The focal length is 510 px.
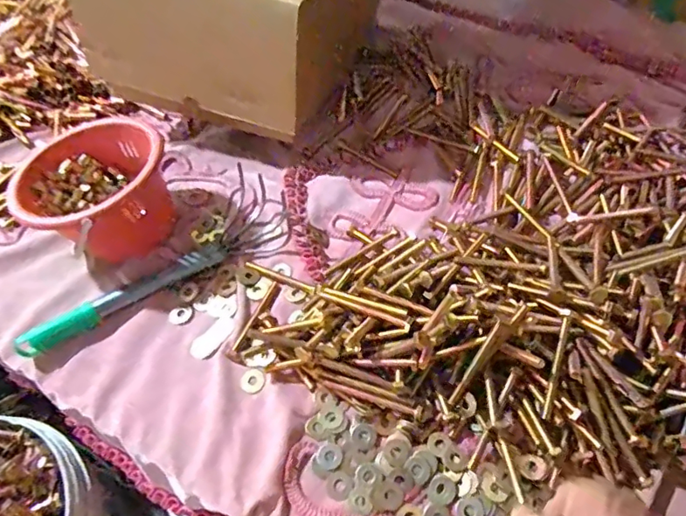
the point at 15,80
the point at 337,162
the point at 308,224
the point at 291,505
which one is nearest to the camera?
the point at 291,505

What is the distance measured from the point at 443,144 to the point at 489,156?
7.5 cm

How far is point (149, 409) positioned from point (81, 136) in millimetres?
360

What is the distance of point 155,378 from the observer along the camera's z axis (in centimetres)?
57.2

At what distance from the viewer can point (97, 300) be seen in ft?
2.00

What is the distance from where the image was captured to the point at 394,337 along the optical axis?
20.55 inches

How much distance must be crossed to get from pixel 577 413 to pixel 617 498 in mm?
108

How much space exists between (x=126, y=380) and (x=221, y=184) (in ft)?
0.96

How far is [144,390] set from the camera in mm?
566

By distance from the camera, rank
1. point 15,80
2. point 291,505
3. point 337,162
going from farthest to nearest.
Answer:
point 15,80 → point 337,162 → point 291,505

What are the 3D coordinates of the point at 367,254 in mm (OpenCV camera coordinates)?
(31, -3, 623)

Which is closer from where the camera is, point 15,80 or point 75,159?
point 75,159

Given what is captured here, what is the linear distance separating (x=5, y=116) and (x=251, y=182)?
430 millimetres

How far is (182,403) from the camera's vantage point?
55.1 cm

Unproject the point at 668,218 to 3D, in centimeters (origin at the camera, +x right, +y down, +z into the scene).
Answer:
(38.6, -4.7, 57.9)

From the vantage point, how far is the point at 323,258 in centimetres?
63.9

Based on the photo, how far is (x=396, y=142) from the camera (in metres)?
0.76

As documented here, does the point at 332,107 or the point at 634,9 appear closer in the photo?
the point at 332,107

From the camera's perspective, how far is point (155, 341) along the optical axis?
60.4cm

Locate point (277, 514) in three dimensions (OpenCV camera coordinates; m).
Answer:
(-0.060, 0.237, 0.471)

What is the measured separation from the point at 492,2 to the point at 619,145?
438 millimetres

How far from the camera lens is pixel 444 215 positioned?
66.2 centimetres

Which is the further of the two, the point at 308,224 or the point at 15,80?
the point at 15,80
